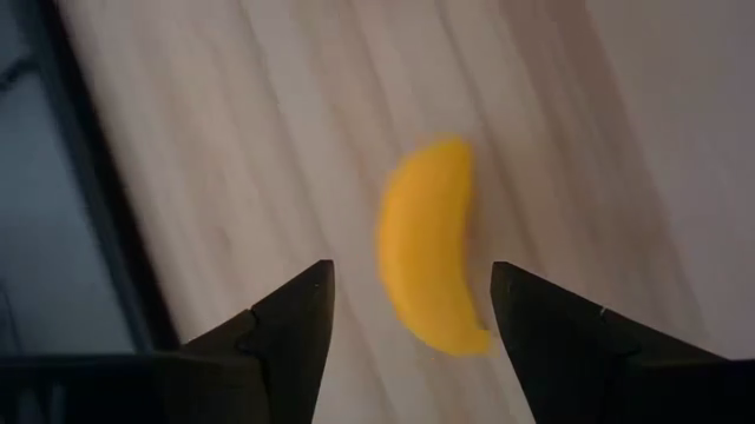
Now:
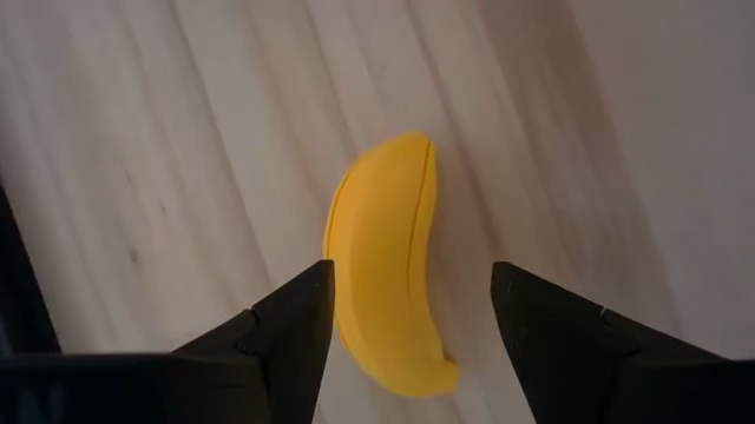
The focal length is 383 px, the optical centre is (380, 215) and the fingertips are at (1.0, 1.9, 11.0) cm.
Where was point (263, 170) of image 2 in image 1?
[326, 167]
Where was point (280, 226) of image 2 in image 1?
[341, 215]
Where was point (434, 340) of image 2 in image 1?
[470, 308]
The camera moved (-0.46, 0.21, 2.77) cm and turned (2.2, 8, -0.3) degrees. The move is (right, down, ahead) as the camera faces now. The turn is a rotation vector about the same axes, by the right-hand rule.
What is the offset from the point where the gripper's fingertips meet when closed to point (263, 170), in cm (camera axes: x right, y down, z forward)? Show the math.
Match in image 1: (326, 167)
Lens distortion: small, but the point shifts too little to triangulate reliably
Depth by eye ≈ 16.1 cm
Right of the camera = (x − centre x) × depth / focal length = (263 − 380) × 16.1 / 383 = -4.9 cm
Down from the camera = (y − centre y) × depth / focal length = (170 − 215) × 16.1 / 383 = -1.9 cm
Offset = (right, down, depth) − fingertips = (-4.9, -1.9, 16.1) − (1.0, 1.9, 11.0) = (-5.9, -3.8, 5.1) cm
Would the fingertips close on that exact spot? no
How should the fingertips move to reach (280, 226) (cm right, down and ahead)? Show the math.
Match in image 1: (341, 215)
Lens distortion: small
Without the rotation = (341, 215) rotated by (-2.2, -8, 0.3) degrees = (286, 230)
Shift in x = 286 − 280 = 6 px, too small to triangulate
Depth by eye ≈ 16.1 cm
Right of the camera = (x − centre x) × depth / focal length = (280 − 380) × 16.1 / 383 = -4.2 cm
Down from the camera = (y − centre y) × depth / focal length = (226 − 215) × 16.1 / 383 = 0.5 cm
Offset = (right, down, depth) − fingertips = (-4.2, 0.5, 16.1) − (1.0, 1.9, 11.0) = (-5.2, -1.4, 5.1) cm
Would the fingertips close on that exact spot? no
